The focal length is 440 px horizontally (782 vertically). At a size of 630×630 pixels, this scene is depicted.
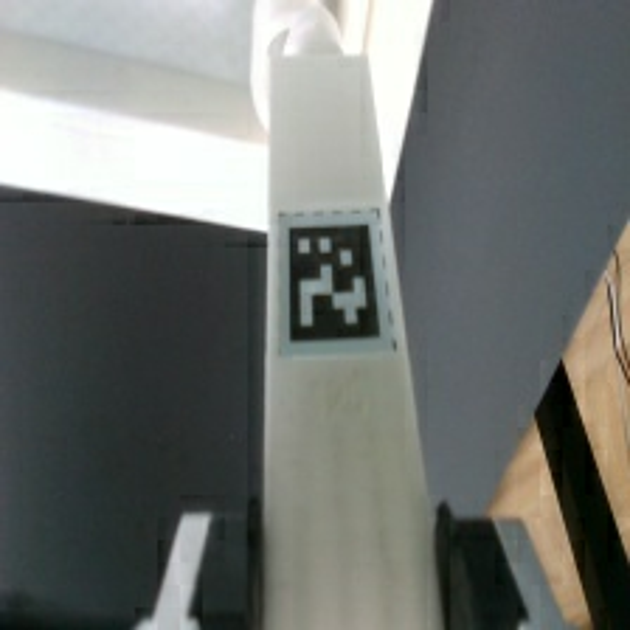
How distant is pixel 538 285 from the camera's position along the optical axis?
0.909 feet

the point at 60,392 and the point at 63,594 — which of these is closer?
the point at 60,392

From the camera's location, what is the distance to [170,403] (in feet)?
0.968

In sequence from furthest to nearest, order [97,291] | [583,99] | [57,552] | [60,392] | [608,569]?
[608,569] → [57,552] → [60,392] → [97,291] → [583,99]

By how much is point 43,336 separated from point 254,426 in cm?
13.2

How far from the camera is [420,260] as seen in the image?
26.0 centimetres

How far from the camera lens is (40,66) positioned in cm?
18.2

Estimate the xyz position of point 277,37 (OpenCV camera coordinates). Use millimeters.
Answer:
(-17, -61, 176)

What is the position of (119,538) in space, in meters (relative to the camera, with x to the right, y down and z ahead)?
(-0.160, 0.103, 0.356)

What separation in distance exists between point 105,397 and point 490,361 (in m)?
0.256

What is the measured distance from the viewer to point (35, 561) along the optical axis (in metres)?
0.361

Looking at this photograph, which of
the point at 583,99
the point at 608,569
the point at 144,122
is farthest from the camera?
the point at 608,569

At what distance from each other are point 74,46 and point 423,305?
19.9 centimetres

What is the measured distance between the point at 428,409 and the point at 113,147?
0.226 meters

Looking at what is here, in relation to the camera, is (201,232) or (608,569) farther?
(608,569)

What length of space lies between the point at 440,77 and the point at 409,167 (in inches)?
1.20

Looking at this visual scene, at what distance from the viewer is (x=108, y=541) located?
0.357m

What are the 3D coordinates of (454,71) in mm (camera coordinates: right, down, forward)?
(64, -64, 213)

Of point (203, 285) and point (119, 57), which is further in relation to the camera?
point (203, 285)

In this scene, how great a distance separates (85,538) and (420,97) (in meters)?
0.314

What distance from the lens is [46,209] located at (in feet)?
0.740

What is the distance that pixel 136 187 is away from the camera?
0.638 feet

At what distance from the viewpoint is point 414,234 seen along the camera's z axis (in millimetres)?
252
